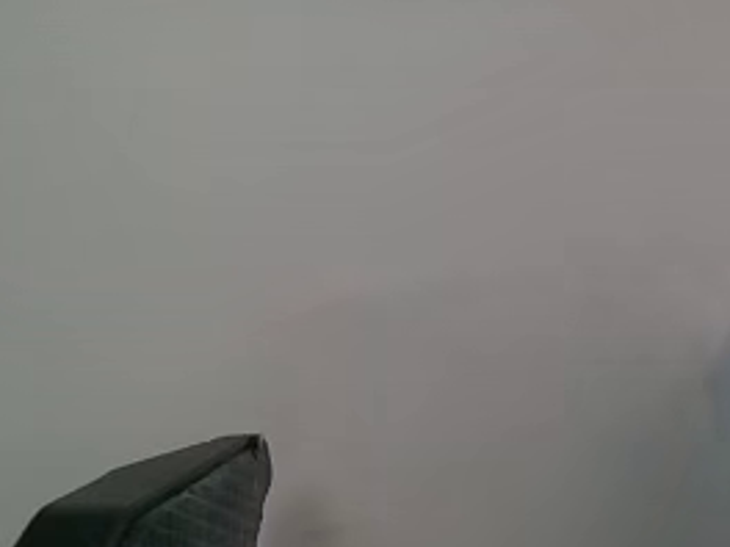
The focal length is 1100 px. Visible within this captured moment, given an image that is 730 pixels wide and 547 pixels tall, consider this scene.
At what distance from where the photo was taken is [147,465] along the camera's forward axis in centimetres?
9.0

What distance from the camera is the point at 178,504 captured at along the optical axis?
8.2 cm

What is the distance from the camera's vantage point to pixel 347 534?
0.118 meters

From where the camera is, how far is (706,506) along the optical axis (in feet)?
0.378

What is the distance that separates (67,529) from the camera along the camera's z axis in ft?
0.245

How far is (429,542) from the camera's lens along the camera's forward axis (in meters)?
0.117
